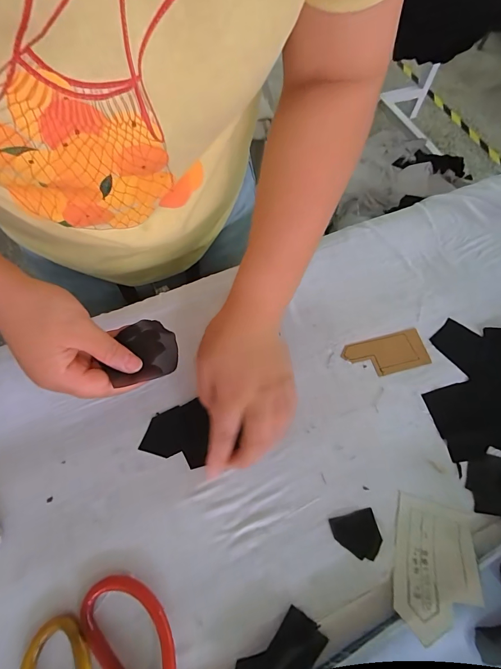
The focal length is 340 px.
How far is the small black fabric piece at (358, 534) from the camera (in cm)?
27.9
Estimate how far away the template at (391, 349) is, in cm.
35.0
